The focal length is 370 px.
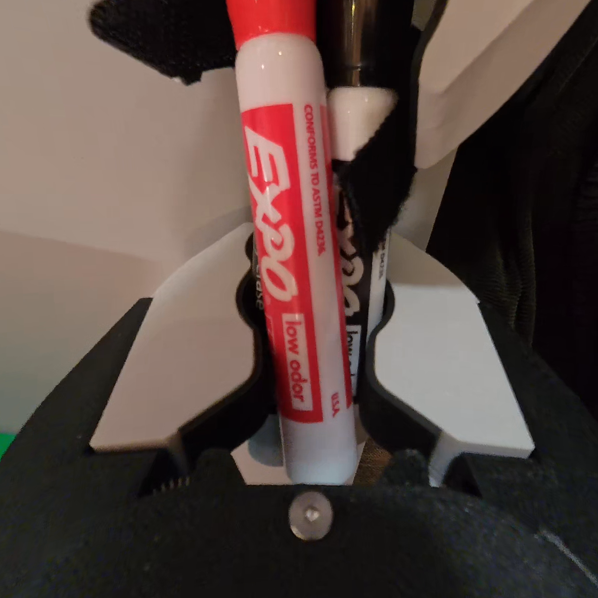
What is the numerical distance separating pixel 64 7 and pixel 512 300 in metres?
0.24

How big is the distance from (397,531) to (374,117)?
6.9cm

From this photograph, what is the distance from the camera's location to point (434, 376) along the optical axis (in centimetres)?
7.5

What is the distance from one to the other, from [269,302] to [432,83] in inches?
1.99

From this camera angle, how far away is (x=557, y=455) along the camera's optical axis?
0.203 ft

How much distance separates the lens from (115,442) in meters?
0.07

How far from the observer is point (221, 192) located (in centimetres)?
13.9

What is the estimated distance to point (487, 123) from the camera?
209mm

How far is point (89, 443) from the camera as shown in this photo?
6.7 centimetres

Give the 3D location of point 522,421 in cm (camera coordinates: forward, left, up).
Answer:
(6.7, -4.0, -2.1)

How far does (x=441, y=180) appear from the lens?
0.14 metres

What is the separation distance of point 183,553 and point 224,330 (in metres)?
0.04

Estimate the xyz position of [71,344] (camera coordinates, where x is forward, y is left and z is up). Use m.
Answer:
(0.160, 0.092, -0.017)

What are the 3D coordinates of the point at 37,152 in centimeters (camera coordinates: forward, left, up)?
(13.2, 9.2, 5.3)

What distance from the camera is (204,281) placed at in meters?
0.10

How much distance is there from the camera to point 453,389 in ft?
0.24
